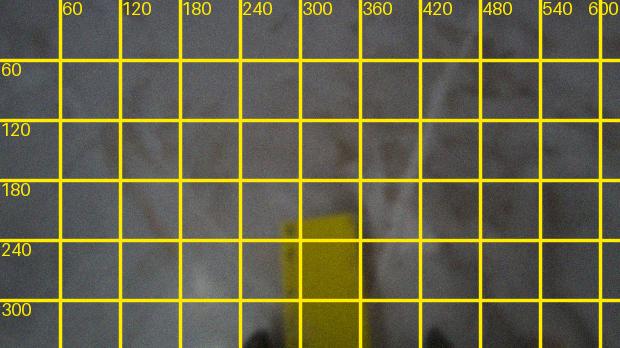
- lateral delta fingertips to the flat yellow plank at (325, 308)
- Left: 0.9 cm
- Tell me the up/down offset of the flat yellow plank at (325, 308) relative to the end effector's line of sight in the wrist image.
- Up: 1.5 cm
